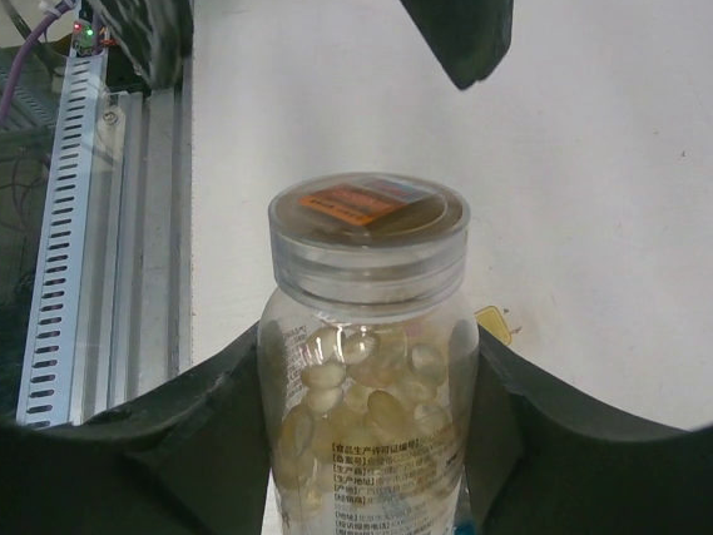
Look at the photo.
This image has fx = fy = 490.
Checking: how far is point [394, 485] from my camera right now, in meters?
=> 0.102 meters
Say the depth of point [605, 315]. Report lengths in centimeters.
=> 34.5 centimeters
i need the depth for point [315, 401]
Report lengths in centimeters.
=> 9.5 centimeters
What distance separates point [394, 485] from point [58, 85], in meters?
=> 0.547 meters
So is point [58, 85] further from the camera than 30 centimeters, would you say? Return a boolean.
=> true
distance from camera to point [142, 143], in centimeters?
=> 44.0 centimeters
